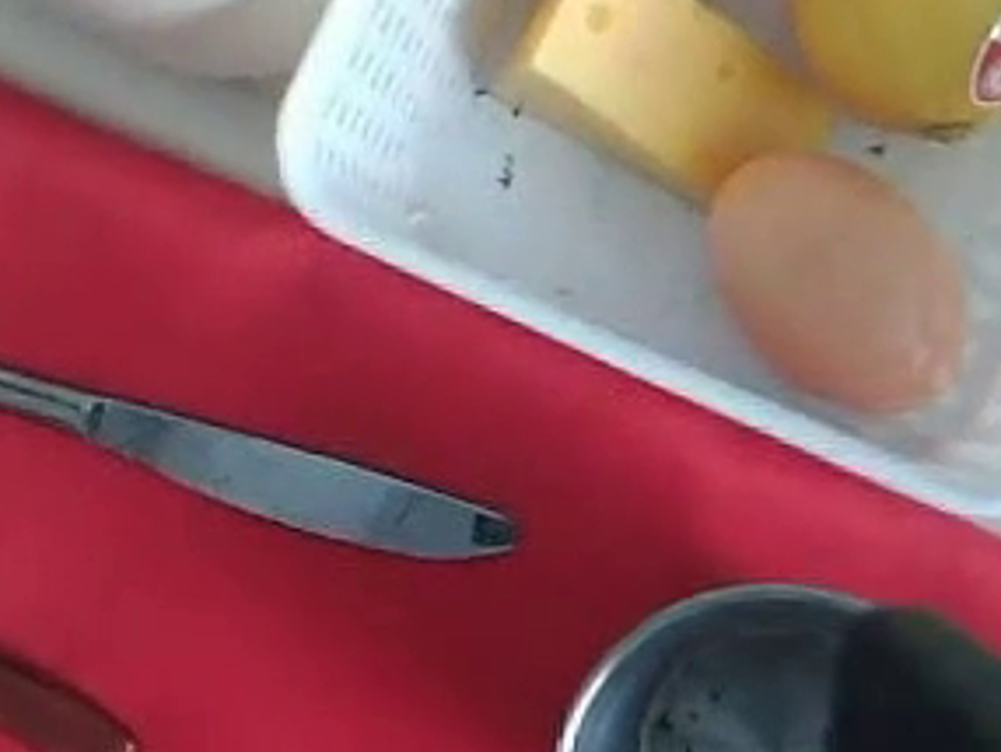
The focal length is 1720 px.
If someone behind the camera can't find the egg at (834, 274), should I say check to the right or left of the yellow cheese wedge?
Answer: right
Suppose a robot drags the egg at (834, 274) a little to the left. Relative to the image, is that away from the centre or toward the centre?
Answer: toward the centre
